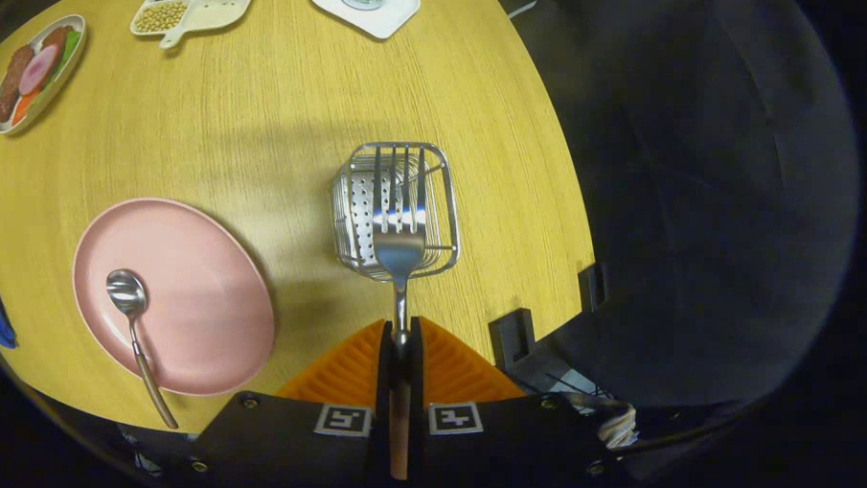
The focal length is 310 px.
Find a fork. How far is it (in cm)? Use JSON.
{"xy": [399, 256], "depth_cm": 13.6}
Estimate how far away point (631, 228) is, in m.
0.62
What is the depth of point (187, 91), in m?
0.26
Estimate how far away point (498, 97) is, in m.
0.41
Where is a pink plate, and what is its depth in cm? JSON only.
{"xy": [208, 318], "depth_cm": 22.2}
